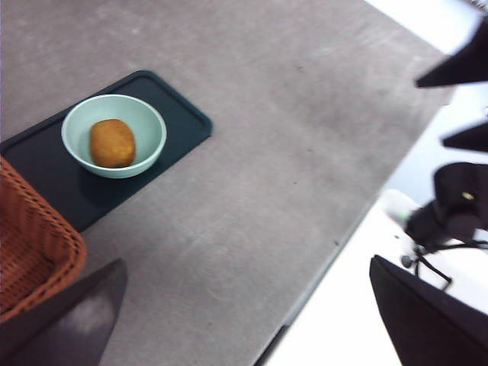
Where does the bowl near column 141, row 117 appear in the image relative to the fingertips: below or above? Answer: above
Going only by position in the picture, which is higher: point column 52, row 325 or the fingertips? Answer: the fingertips
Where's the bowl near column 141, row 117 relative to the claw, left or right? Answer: left
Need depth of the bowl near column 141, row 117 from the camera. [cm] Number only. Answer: 48.8
